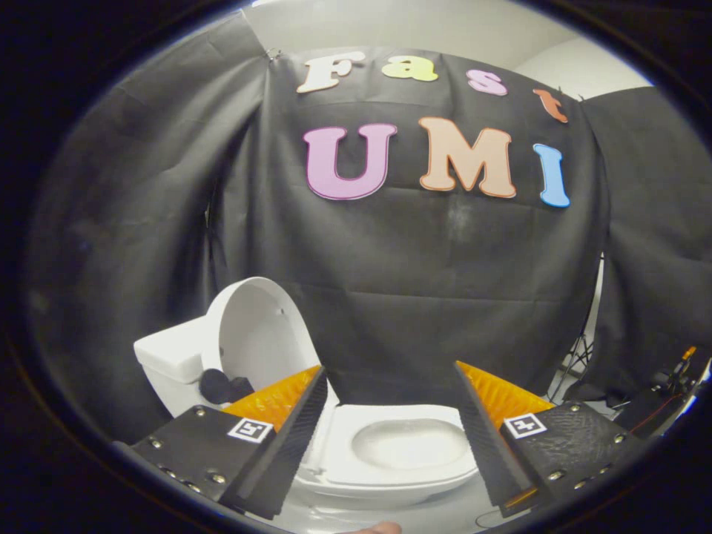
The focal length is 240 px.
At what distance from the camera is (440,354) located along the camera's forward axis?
730mm

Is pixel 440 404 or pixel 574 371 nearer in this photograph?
pixel 440 404

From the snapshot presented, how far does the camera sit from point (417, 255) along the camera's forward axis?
2.416 feet

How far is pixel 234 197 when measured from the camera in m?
0.72

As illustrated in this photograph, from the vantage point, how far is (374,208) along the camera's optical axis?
0.74m

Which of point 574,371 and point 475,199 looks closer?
point 475,199

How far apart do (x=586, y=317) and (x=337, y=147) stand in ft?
4.52

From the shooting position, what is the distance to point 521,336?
2.277ft

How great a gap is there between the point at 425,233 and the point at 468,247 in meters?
0.15

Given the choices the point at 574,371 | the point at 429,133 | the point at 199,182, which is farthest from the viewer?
the point at 574,371

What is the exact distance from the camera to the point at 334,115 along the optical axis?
0.74m

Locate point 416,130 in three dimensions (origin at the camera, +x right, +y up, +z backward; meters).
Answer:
(0.188, 0.549, -0.700)

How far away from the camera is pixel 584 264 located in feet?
2.17

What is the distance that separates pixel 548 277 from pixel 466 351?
435 millimetres

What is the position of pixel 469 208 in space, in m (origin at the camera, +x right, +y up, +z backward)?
(0.361, 0.223, -0.710)

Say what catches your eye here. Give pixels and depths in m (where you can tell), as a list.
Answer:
- seat (399, 453): 0.374 m
- lid (258, 334)

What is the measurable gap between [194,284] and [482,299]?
92.0cm

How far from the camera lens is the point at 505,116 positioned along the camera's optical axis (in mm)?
653
